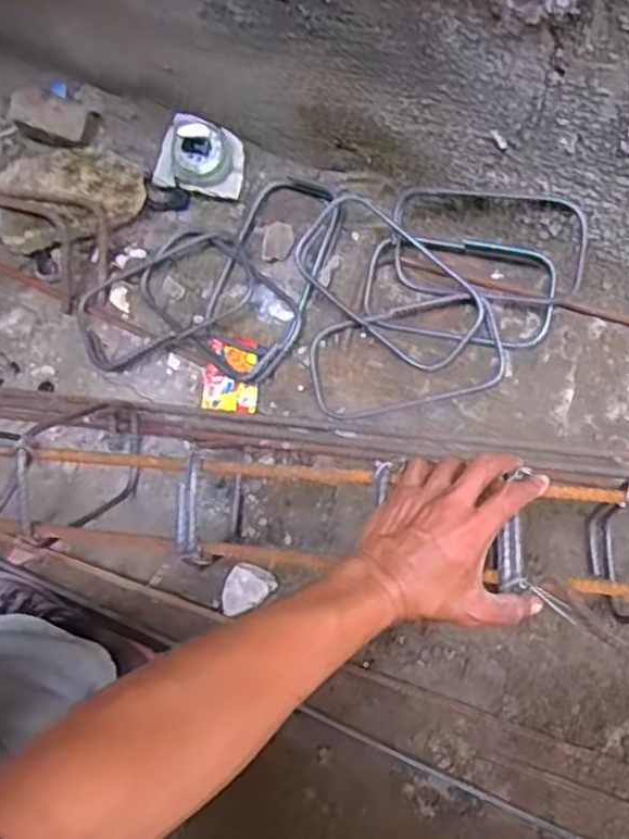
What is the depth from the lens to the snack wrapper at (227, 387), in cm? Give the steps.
Edges: (240, 339), (240, 413)
Real size parallel to the image plane ≈ 8.3 cm
Apparent size = 413 - 339 = 74 px
Focal length ≈ 720 px
Distance from the camera = focal length · real size / apparent size = 720 · 8.3 / 74 = 80.8 cm
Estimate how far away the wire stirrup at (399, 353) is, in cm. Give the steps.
Edges: (311, 378), (499, 336)
Real size parallel to the image plane ≈ 20.6 cm
Apparent size = √((499 - 311)² + (378 - 336)²) = 193 px
Distance from the camera = focal length · real size / apparent size = 720 · 20.6 / 193 = 76.8 cm
